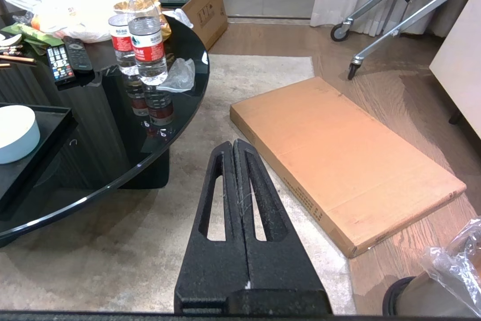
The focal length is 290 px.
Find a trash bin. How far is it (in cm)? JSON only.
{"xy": [459, 275], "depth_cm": 50.7}
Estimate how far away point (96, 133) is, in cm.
55.7
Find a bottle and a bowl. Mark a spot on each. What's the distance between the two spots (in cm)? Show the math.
Bottle: at (144, 29), depth ≈ 57.5 cm
Bowl: at (2, 130), depth ≈ 53.2 cm
Gap in the image plane ≈ 32.7 cm
Depth gap = 57.5 − 53.2 = 4.3 cm
Distance = √(gap in the image plane² + depth gap²) = √(32.7² + 4.3²) = 33.0 cm
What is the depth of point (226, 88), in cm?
141.3
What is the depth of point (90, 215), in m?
0.950
